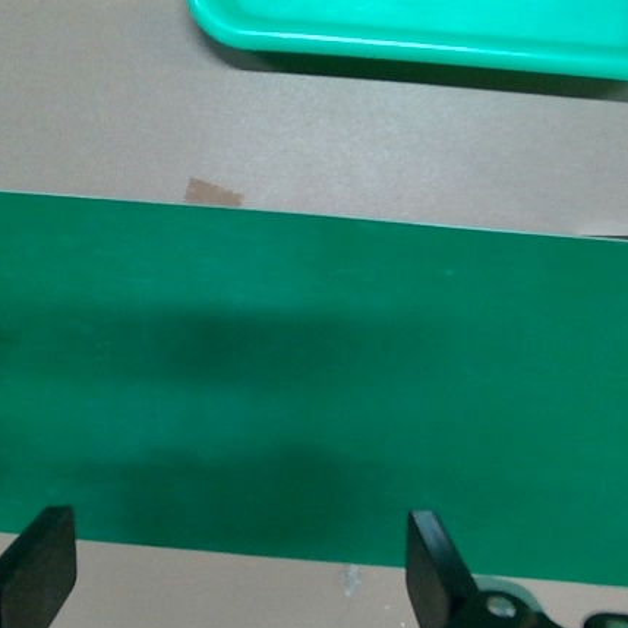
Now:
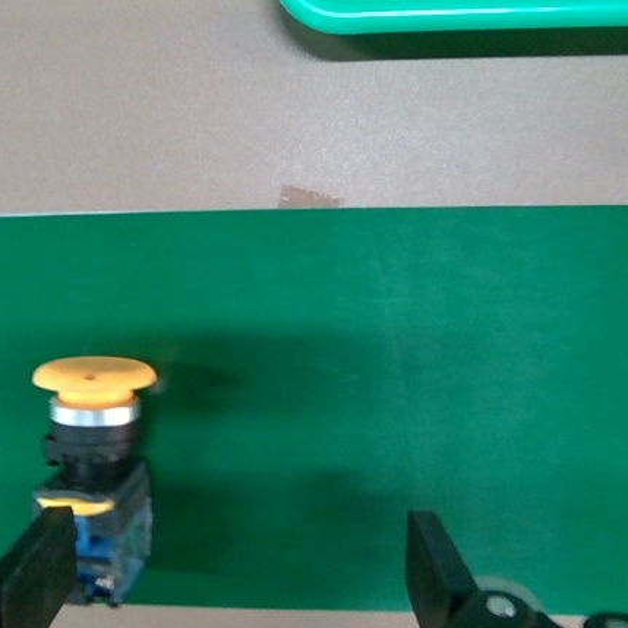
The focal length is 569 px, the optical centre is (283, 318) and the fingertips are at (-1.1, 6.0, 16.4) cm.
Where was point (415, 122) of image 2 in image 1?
[311, 132]
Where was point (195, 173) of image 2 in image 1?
[113, 160]
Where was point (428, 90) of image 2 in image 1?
[325, 104]
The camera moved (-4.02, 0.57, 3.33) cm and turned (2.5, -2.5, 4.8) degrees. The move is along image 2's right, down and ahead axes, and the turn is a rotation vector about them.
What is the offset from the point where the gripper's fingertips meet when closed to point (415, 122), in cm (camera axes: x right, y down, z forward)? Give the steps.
Match in image 1: (311, 132)
Lens distortion: small
Corrected for the turn = (311, 132) rotated by (-2.5, 2.5, -4.8) degrees = (321, 156)
Parallax in x = 321 - 415 = -94 px
Pixels from centre = 321 - 283 = 38 px
Depth = (focal length * move right - pixels from centre * move ahead) / parallax = (569 * (-4.02) - 38 * 3.33) / (-94) = (-2287.38 - 126.54) / (-94) = -2413.92 / (-94) = 25.7 cm
Right of the camera = (x - centre x) * depth / focal length = (415 - 283) * 25.7 / 569 = 6.0 cm
Down from the camera = (y - centre y) * depth / focal length = (122 - 318) * 25.7 / 569 = -8.9 cm
Offset = (right, down, depth) - fingertips = (6.0, -8.9, 25.7) - (-1.1, 6.0, 16.4) = (7.1, -14.9, 9.3) cm
Between the fingers? no
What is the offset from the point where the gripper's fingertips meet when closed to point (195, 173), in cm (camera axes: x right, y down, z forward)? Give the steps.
Match in image 1: (113, 160)
Lens distortion: small
Corrected for the turn = (113, 160) rotated by (-2.5, 2.5, -4.8) degrees = (130, 202)
Parallax in x = 130 - 195 = -65 px
Pixels from centre = 130 - 283 = -153 px
Depth = (focal length * move right - pixels from centre * move ahead) / parallax = (569 * (-4.02) - (-153) * 3.33) / (-65) = (-2287.38 - (-509.49)) / (-65) = -1777.89 / (-65) = 27.4 cm
Right of the camera = (x - centre x) * depth / focal length = (195 - 283) * 27.4 / 569 = -4.2 cm
Down from the camera = (y - centre y) * depth / focal length = (173 - 318) * 27.4 / 569 = -7.0 cm
Offset = (right, down, depth) - fingertips = (-4.2, -7.0, 27.4) - (-1.1, 6.0, 16.4) = (-3.1, -13.0, 11.0) cm
Between the fingers? no
